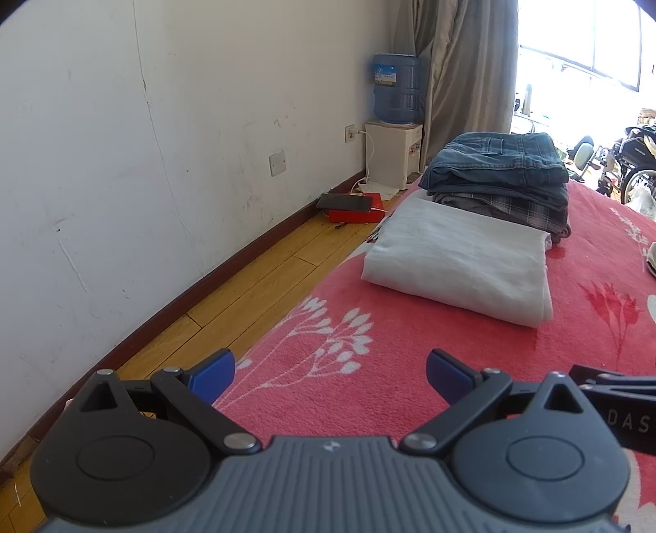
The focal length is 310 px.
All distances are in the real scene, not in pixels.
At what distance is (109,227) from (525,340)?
0.938 m

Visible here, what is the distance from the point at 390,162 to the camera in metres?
1.545

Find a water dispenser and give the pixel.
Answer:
[397,119]

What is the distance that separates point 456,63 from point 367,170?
0.805 meters

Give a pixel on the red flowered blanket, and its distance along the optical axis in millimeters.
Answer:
[369,390], 265 millimeters

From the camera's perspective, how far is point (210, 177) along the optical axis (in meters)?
0.904

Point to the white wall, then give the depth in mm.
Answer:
[144, 164], 694 mm

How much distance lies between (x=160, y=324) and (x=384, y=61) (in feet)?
4.992

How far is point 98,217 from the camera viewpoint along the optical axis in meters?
0.637

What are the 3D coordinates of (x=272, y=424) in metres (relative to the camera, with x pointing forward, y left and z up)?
(0.245, 0.051, -0.128)

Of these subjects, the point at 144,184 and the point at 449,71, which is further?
the point at 449,71

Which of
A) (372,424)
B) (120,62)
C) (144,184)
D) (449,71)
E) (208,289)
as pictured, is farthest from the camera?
(449,71)

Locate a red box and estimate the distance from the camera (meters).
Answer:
(357, 213), 1.361 meters

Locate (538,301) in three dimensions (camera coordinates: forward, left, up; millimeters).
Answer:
(273, -223, -25)

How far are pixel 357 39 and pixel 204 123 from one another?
887 millimetres

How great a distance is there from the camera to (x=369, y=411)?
25.0 cm

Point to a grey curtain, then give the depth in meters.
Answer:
[463, 74], 1.234 meters

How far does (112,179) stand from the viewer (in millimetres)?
633

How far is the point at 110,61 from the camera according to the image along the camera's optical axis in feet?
1.503

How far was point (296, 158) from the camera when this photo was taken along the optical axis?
3.920 ft

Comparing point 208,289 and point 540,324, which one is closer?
point 540,324

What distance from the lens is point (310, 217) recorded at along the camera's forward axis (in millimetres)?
1412

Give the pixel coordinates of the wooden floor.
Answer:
(246, 287)
